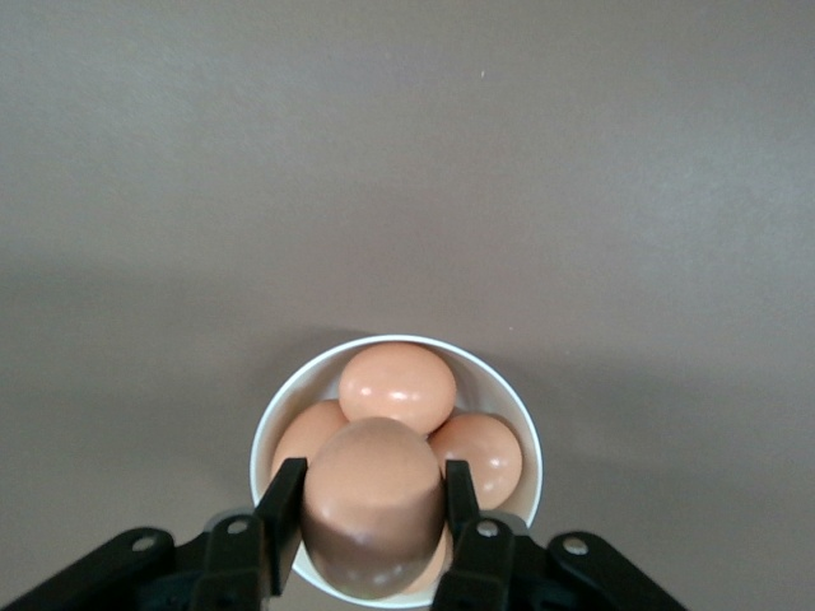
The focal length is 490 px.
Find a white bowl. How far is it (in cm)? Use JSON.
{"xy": [485, 391], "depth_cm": 21.4}
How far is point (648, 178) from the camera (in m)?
0.231
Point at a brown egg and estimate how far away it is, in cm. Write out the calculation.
Pixel: (397, 381)
Endpoints: (342, 375), (454, 395)
Span in pixels = sqrt((454 - 342)^2 + (395 - 375)^2) = 114 px
Actual span ≈ 4.6 cm
Depth = focal length * actual span / span in pixels = 490 * 4.6 / 114 = 19.8 cm
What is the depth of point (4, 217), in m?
0.228
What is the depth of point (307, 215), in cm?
23.0
